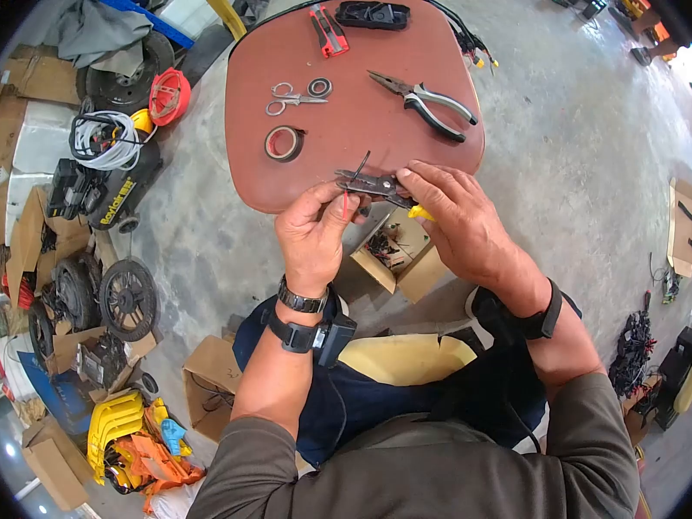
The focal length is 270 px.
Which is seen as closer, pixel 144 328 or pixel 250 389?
pixel 250 389

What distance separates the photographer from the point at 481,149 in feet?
0.998

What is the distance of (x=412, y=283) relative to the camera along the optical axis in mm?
685

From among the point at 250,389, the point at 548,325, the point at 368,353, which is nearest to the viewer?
the point at 548,325

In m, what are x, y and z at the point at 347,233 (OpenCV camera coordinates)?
(0.004, -0.078, 0.806)

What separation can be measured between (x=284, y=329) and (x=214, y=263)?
0.757 meters

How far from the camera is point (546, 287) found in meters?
0.231

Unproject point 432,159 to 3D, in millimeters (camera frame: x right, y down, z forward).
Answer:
(111, -128, 311)

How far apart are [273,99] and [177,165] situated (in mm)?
824

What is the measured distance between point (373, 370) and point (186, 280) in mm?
842

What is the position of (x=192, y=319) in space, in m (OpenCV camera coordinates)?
(-0.660, 0.256, 0.983)

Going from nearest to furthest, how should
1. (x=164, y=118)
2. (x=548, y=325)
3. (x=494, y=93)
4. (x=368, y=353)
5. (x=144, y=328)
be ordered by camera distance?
(x=548, y=325) < (x=368, y=353) < (x=494, y=93) < (x=164, y=118) < (x=144, y=328)

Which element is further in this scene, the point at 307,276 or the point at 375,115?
the point at 375,115

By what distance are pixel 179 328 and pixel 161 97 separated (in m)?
1.026

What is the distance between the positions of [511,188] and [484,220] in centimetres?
63.5

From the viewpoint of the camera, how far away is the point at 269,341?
1.008ft

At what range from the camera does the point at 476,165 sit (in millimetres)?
308

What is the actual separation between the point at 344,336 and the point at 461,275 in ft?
0.516

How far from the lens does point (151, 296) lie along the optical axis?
0.963 metres

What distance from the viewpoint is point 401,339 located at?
579 mm

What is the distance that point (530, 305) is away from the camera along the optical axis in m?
0.228

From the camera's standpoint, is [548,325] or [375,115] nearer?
[548,325]

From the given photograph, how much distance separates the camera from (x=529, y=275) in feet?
0.765
